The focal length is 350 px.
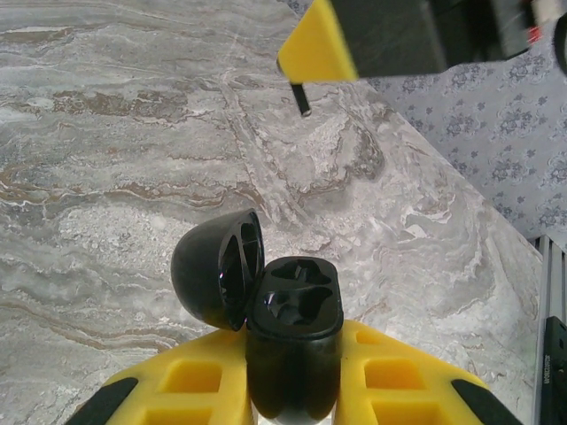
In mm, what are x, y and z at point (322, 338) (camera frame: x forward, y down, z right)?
(64, 23, 6)

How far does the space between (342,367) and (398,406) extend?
0.043ft

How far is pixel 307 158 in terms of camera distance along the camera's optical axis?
0.404m

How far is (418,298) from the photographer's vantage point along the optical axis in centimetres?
36.4

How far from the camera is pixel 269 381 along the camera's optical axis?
0.218 ft

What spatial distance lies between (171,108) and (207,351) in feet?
1.039

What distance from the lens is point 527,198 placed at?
620 millimetres

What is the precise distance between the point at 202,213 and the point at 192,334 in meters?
0.100

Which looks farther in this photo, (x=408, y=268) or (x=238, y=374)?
(x=408, y=268)

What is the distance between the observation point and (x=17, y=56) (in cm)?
28.7

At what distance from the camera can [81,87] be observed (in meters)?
0.302

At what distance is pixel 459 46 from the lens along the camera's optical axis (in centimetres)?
13.3

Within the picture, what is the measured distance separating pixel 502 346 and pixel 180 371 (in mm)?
433

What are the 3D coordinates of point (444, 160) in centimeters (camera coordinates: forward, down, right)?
(58.8, -8.9, 26.6)

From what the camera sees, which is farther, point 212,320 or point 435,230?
point 435,230

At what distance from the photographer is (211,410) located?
0.180ft

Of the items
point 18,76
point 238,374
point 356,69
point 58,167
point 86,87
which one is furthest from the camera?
point 86,87

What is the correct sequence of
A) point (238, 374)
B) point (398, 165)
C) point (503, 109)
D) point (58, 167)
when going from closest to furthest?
point (238, 374)
point (58, 167)
point (398, 165)
point (503, 109)

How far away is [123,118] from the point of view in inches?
12.02

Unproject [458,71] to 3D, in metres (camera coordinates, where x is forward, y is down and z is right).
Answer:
(0.597, -0.246, 0.296)

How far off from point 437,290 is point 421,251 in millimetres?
50

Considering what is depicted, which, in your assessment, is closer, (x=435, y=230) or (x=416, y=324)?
(x=416, y=324)

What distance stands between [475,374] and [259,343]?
1.195 feet
